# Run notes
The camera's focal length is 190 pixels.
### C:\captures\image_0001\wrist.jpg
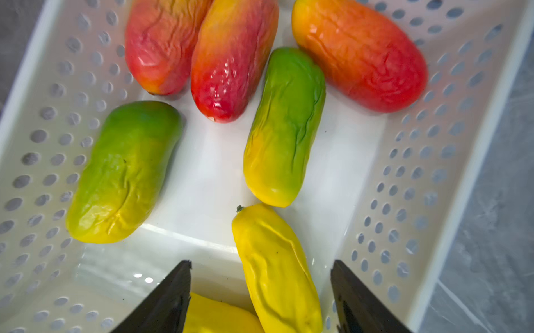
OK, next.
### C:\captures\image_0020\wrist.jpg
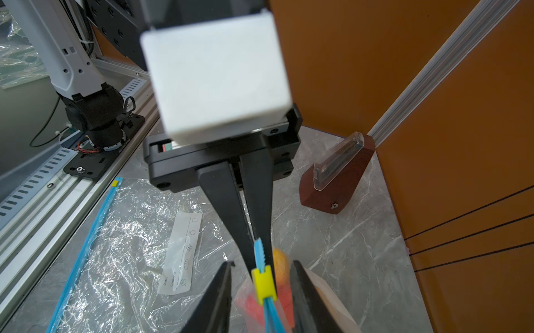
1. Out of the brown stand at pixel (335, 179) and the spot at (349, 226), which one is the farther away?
the spot at (349, 226)
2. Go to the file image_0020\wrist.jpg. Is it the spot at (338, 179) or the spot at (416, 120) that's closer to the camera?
the spot at (338, 179)
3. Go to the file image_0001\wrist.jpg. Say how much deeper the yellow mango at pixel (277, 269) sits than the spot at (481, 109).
about 4.2 cm
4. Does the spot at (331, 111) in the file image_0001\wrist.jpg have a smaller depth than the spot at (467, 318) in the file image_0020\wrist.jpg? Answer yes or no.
yes
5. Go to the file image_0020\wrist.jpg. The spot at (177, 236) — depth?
about 37.2 cm
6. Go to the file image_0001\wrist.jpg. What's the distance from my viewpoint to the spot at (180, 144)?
about 18.3 cm
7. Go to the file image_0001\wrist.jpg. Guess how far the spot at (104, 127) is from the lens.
about 14.0 cm
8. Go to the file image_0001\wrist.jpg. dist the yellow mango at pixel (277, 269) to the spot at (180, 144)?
about 13.8 cm
